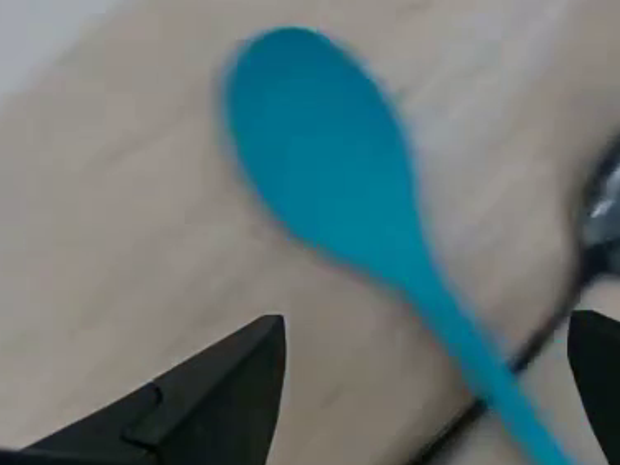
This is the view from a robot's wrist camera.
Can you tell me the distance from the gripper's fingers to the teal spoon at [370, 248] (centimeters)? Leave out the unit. 2.5
